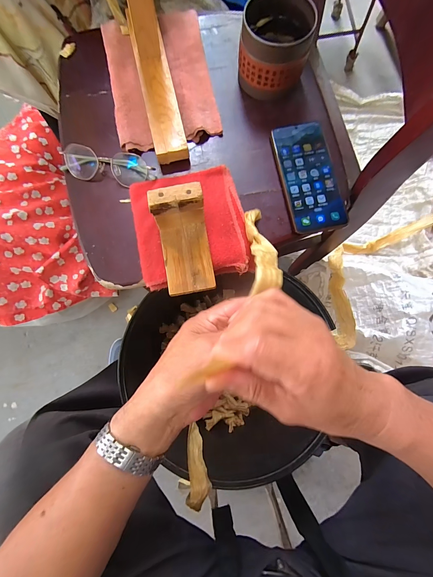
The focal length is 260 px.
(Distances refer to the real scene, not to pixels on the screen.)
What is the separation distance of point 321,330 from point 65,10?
779 mm

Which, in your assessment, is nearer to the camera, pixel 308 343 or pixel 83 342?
pixel 308 343

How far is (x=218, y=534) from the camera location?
368 millimetres

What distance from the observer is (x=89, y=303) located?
74.9 centimetres

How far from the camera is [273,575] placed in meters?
0.31

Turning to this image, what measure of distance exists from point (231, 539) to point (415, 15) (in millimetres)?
665

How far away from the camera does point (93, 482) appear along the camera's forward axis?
20.1 centimetres

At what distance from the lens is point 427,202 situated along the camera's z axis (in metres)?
0.75

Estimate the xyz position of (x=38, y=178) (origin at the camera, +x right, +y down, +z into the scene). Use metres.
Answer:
(-0.474, -0.291, 0.707)

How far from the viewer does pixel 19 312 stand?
0.66 meters

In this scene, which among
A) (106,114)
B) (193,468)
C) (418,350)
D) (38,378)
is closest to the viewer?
(193,468)

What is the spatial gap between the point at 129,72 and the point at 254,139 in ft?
0.72

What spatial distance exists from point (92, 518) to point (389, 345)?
22.10 inches

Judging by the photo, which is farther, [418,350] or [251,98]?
[418,350]

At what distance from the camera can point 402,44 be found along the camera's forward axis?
0.951 feet

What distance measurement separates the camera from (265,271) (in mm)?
249

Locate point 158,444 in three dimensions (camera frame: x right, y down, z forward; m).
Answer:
(-0.049, 0.134, 0.217)

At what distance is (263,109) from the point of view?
405 mm

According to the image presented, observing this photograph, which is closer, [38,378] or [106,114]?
[106,114]

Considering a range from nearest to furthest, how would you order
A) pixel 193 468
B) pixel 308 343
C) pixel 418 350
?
pixel 308 343 → pixel 193 468 → pixel 418 350

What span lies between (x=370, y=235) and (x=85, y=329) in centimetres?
88.6

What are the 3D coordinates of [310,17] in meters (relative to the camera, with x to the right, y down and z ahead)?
(0.121, -0.347, 0.352)

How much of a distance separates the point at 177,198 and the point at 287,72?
25.5 cm
